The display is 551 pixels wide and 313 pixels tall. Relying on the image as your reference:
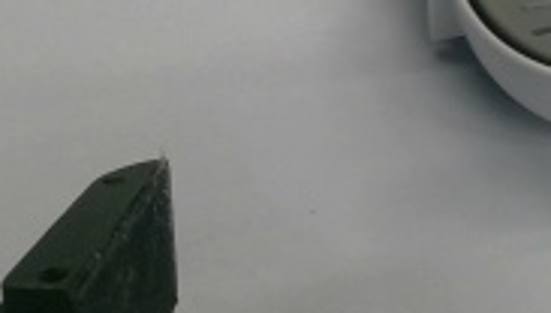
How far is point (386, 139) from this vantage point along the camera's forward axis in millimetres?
170

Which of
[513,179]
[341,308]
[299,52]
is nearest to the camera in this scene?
[341,308]

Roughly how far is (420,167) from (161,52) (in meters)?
0.08

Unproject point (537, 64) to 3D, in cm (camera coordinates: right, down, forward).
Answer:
(5.7, -2.0, 14.0)

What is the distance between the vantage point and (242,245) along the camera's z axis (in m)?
0.15

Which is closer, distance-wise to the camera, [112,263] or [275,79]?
[112,263]

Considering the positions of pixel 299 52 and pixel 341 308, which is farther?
pixel 299 52

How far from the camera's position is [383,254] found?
0.494 feet

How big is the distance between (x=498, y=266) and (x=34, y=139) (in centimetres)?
11.6

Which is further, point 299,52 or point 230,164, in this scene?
point 299,52

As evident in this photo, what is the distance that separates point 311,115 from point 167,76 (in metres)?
0.04

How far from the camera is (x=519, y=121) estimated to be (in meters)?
0.18

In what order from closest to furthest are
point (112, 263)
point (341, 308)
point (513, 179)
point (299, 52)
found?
point (112, 263) → point (341, 308) → point (513, 179) → point (299, 52)

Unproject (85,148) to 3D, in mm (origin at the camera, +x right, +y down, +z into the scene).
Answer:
(-46, -2, 162)

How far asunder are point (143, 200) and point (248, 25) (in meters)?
0.11

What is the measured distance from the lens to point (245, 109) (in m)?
0.17

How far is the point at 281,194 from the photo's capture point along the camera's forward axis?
15.8 centimetres

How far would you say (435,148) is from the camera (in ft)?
0.56

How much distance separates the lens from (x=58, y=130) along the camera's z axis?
6.49 inches

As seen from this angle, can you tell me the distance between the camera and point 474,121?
17.6 centimetres

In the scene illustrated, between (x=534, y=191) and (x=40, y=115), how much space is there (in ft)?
0.41

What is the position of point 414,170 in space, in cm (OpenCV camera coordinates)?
(3.5, 0.4, 16.5)
